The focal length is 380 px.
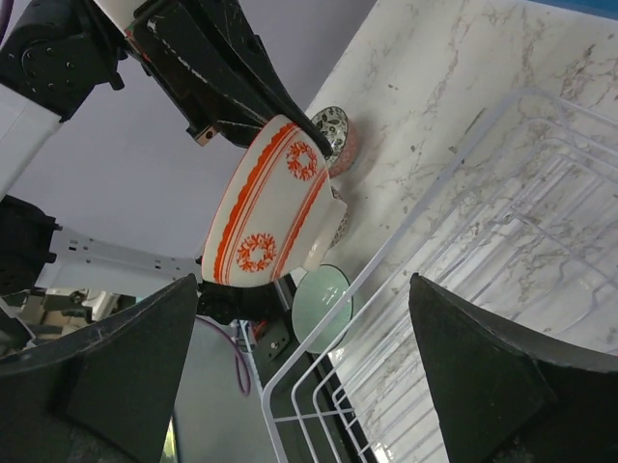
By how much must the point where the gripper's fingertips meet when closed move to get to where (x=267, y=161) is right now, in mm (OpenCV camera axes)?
(-18, -57, 43)

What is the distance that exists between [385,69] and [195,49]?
440 mm

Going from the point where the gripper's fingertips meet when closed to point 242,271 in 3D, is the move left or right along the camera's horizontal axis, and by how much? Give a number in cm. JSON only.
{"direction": "left", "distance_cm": 3.2}

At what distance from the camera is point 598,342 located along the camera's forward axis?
0.300 metres

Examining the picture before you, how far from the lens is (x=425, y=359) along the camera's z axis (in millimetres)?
130

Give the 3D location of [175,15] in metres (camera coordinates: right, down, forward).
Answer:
(-0.072, -0.118, 0.203)

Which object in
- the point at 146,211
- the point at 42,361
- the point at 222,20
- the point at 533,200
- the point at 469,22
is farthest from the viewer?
the point at 146,211

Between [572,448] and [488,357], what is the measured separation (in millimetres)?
24

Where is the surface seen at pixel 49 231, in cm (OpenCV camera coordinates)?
(-30.5, 0.0, 44.3)

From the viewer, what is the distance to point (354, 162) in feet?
1.914

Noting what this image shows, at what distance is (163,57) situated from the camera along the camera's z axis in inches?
8.64

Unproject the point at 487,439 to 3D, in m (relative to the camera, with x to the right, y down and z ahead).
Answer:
(0.041, 0.047, 0.086)

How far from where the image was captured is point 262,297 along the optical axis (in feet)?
2.070

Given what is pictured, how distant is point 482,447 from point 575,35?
1.455 ft

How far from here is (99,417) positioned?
80mm

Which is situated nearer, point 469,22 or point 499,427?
point 499,427

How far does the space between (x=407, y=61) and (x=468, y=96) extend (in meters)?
0.141

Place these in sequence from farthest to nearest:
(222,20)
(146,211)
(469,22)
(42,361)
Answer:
(146,211), (469,22), (222,20), (42,361)

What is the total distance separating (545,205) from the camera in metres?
0.357

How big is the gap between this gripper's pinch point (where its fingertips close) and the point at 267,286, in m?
0.510

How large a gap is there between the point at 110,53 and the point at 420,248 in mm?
366

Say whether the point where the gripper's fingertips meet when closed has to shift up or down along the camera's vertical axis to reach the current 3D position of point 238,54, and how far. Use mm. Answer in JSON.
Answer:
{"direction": "up", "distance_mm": 127}

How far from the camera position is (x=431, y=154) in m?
0.476

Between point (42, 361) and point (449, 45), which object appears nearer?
point (42, 361)

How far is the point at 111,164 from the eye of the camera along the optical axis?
73.2 cm

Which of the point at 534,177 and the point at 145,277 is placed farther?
the point at 145,277

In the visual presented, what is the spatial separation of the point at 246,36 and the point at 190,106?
0.065m
